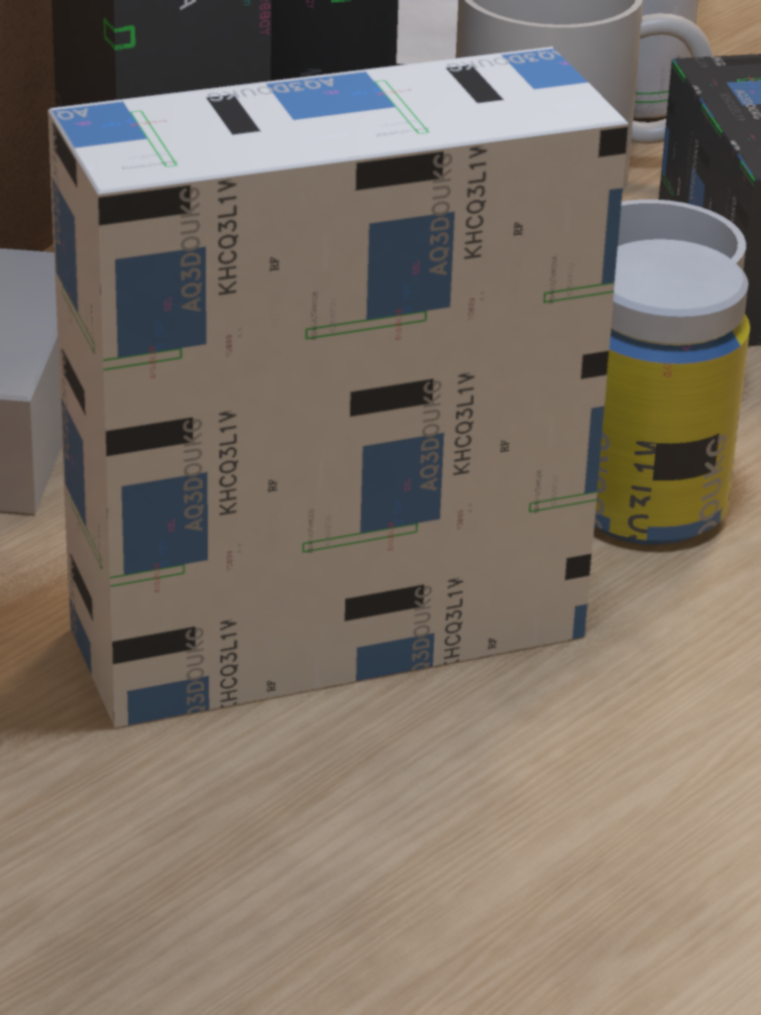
1. The jar at (x=671, y=392) vs the point at (x=330, y=24): is the first one nearer the camera?
A) Yes
B) No
A
2. What is the depth value of the box at (x=331, y=374)?
A) 54.6 centimetres
B) 88.5 centimetres
B
3. Depth of the point at (x=274, y=60) from the viewer?
A) 122.5 centimetres
B) 344.5 centimetres
C) 205.4 centimetres
A
4. Would you say the point at (x=272, y=32) sits under 60 centimetres away from the camera?
A) Yes
B) No
B
5. Which has more distance from the camera: the point at (x=288, y=139) or the point at (x=623, y=523)?
A) the point at (x=288, y=139)
B) the point at (x=623, y=523)
B
6. From where the camera sits, does the point at (x=724, y=103) lie nearer than the point at (x=400, y=52)?
A) No
B) Yes
B
7. What's the 3D distance the point at (x=400, y=52) to the box at (x=331, y=374)?
A) 55.2 centimetres
B) 229.4 centimetres
C) 112.5 centimetres
D) 27.1 centimetres
A
